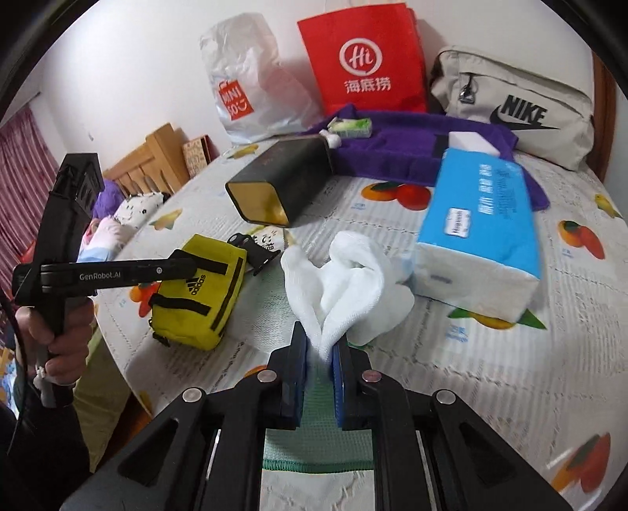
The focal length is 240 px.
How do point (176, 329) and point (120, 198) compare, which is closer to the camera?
point (176, 329)
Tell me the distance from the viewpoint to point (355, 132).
379 millimetres
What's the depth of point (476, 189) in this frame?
150 millimetres
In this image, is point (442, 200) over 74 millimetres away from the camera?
yes
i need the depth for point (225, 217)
323 millimetres
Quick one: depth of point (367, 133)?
375 millimetres
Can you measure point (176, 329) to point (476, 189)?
265 millimetres
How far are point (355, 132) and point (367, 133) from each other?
22 millimetres
